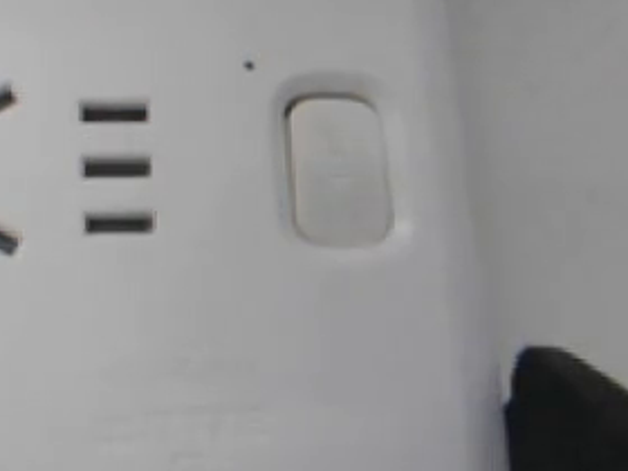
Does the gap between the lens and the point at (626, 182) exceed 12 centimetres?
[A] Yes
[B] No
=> A
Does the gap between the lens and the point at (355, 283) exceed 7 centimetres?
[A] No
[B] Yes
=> B
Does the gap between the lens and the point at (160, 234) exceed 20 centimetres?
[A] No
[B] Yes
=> A
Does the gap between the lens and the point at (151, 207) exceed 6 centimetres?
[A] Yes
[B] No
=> A
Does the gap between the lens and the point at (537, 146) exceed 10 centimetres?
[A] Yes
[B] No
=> A
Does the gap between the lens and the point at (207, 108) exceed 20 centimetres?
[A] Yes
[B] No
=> B
